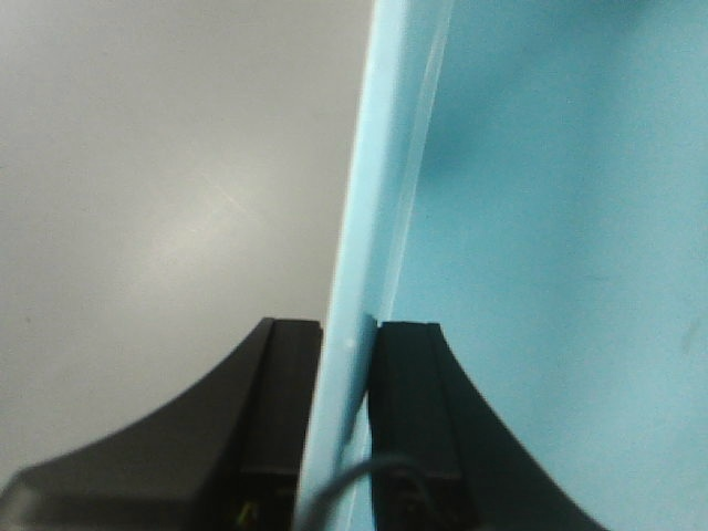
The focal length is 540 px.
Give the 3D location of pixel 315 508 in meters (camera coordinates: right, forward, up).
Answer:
(-0.004, 0.081, -0.039)

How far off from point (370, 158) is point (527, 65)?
0.247ft

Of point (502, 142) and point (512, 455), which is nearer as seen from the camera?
point (512, 455)

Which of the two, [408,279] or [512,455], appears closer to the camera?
[512,455]

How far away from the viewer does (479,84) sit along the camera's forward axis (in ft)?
0.694

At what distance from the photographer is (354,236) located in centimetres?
15.5

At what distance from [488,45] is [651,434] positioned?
0.158 metres

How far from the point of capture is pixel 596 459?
8.41 inches

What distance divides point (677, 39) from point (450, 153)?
0.276 feet

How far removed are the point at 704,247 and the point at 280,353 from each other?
162 millimetres

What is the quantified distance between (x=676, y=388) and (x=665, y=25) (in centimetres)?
12.8

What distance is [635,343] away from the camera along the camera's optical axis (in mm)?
202

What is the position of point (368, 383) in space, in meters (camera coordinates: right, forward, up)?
(0.005, 0.106, -0.028)

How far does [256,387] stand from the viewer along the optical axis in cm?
9.1

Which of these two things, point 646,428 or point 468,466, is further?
point 646,428

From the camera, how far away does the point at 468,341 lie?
8.62 inches

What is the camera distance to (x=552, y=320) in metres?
0.209

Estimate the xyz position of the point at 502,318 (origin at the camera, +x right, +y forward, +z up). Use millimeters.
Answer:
(63, 215, -30)

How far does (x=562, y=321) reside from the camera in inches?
8.20

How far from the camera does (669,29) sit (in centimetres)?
18.0
